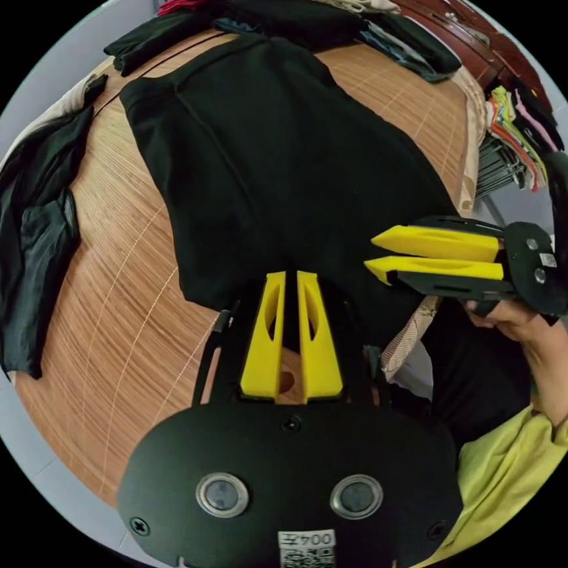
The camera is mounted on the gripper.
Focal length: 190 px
Operator: Need to know if the point at 317,364 is further from the camera than the point at 356,416.
a: Yes
b: No
Robot: a: Yes
Operator: What is the distance between the camera and the point at 360,398?
a: 4.1cm
b: 5.8cm
Robot: b: 5.8cm
Operator: From the camera, how far is the point at 274,416?
a: 10.2cm
b: 1.1cm
c: 2.3cm
d: 4.8cm
Robot: d: 4.8cm
Operator: Estimate the distance from the camera to the point at 315,397.
a: 6.1cm
b: 2.9cm
Robot: a: 6.1cm
Operator: The point at 238,371 is how far from the point at 274,416?
a: 2.5cm
b: 5.1cm
c: 3.5cm
Robot: a: 2.5cm
Operator: What's the distance from my viewpoint to the point at 225,361?
a: 2.5cm
b: 7.1cm
c: 4.2cm
Robot: b: 7.1cm
